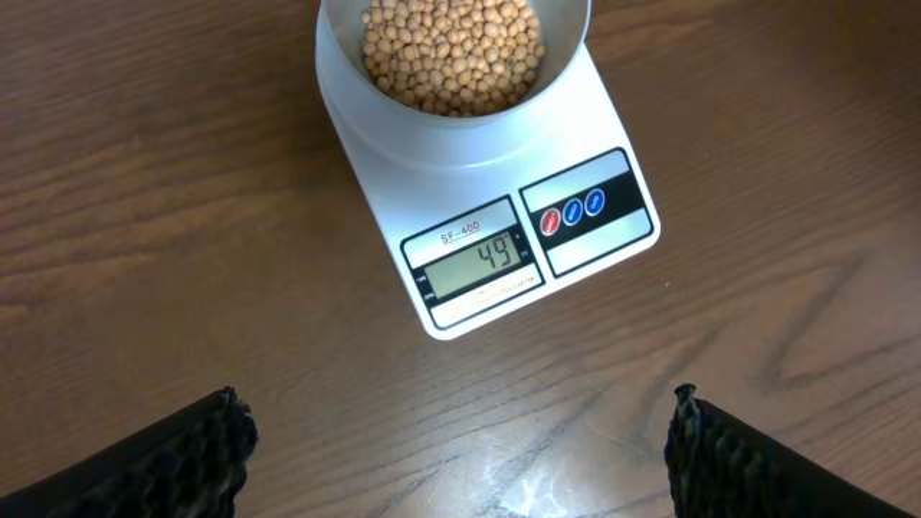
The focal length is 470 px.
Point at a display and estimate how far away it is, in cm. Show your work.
Location: (487, 258)
Edge pixels: (430, 283), (514, 246)
Size in the image = sqrt((514 - 430)^2 + (283 - 246)^2) = 92 px
Actual size: about 5.2 cm
Distance = focal length * actual size / size in the image = 470 * 5.2 / 92 = 26.6 cm
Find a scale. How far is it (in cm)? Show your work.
Location: (510, 200)
Edge pixels: (360, 182), (601, 79)
Size in the image = sqrt((601 - 360)^2 + (182 - 79)^2) = 262 px
Actual size: about 15.1 cm
Distance = focal length * actual size / size in the image = 470 * 15.1 / 262 = 27.1 cm
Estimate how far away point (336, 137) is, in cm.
27.8
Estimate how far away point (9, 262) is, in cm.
25.8
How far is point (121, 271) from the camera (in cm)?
26.3
